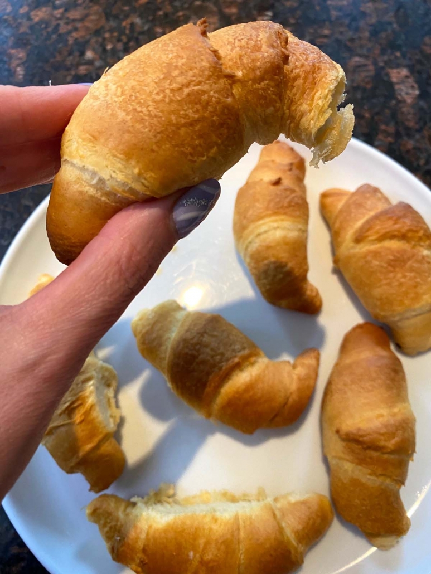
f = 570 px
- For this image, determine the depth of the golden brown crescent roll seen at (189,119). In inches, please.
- The distance between the camera and the golden brown crescent roll seen at (189,119) comes out to 6.5 in.
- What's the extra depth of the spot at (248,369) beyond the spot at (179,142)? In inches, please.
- Seen from the camera, the spot at (248,369) lies further off than the spot at (179,142) by about 3.0 in.
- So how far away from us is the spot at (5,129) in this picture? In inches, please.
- In camera coordinates, the spot at (5,129) has a depth of 8.6 in.
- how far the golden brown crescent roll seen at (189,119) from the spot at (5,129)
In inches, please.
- The real-world distance between the golden brown crescent roll seen at (189,119) and the spot at (5,129) is approximately 3.6 in.
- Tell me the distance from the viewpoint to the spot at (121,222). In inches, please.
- The estimated depth of the spot at (121,222) from the camera is 6.7 in.
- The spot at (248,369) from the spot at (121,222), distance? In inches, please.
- Straight-line distance, the spot at (248,369) to the spot at (121,222): 3.8 in.
